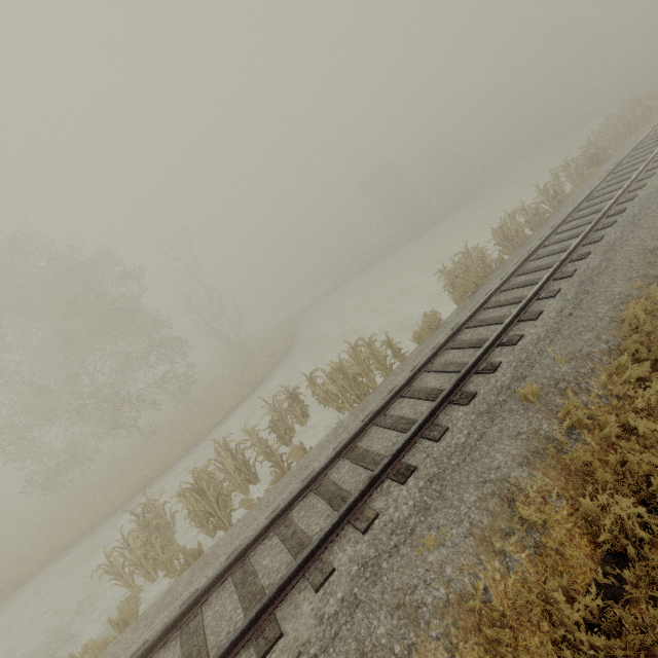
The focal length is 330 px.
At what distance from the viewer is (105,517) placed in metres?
16.0

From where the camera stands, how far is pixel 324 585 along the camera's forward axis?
15.3ft

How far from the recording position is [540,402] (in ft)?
18.1

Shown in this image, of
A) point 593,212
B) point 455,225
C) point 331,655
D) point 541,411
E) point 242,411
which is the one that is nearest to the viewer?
point 331,655

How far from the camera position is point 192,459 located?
53.7 feet

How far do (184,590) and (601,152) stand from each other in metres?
26.5

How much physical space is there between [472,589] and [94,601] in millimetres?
11783

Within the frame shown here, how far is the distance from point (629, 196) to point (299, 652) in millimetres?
14745

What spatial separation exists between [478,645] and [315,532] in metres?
2.89

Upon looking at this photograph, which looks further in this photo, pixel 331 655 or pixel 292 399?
pixel 292 399

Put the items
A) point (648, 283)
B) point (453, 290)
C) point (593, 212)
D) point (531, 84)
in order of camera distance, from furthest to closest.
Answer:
1. point (531, 84)
2. point (453, 290)
3. point (593, 212)
4. point (648, 283)

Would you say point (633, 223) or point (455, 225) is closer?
point (633, 223)

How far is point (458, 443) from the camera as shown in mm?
5645

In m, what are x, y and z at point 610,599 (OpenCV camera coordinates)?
(2.92, 2.81, 3.42)

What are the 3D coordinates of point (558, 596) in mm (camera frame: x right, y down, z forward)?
(2404, 2802, 3441)

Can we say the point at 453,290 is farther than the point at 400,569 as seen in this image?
Yes

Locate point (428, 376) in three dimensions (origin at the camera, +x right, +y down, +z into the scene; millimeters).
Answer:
(2464, 1187, 8172)

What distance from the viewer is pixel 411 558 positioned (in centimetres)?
443

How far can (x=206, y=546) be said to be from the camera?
29.3ft

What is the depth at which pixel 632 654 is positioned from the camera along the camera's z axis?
273 centimetres
